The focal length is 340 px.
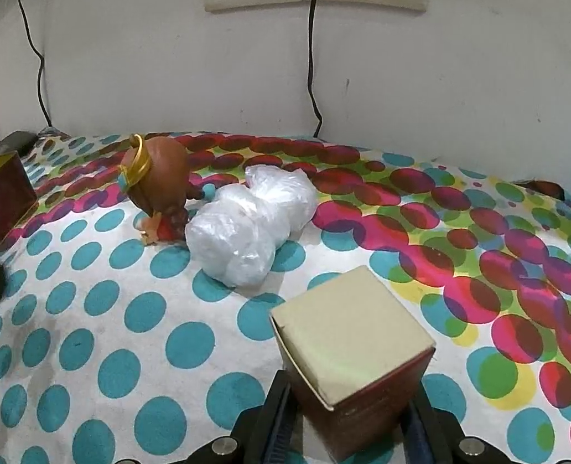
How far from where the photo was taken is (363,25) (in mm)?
207

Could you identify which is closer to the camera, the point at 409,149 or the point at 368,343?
the point at 368,343

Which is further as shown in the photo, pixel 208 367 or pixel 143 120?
pixel 143 120

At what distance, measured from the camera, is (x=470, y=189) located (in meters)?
0.216

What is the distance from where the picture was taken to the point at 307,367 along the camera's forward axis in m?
0.066

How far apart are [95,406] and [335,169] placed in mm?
206

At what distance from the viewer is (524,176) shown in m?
0.222

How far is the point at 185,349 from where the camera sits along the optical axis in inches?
5.50

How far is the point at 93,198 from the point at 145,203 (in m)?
0.118

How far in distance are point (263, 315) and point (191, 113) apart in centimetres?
23.7

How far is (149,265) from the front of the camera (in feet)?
0.599

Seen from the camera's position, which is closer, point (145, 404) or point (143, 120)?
point (145, 404)

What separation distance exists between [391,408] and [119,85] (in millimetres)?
380

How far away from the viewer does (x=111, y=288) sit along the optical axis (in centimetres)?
17.3

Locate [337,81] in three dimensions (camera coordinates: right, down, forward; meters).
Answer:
(0.035, -0.117, 0.243)

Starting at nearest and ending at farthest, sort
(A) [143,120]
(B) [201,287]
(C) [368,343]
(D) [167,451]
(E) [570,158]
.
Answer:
(C) [368,343]
(D) [167,451]
(B) [201,287]
(E) [570,158]
(A) [143,120]

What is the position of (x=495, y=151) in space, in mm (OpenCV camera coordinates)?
(156, -69, 222)

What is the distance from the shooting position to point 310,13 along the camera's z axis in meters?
0.210

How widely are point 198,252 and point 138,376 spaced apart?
2.41 inches

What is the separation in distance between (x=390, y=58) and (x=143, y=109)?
0.811 ft

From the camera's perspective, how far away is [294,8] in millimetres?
216

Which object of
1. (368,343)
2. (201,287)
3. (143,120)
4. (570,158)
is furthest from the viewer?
(143,120)

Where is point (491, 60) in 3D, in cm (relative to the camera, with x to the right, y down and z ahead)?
(13.1, -12.7, 18.4)
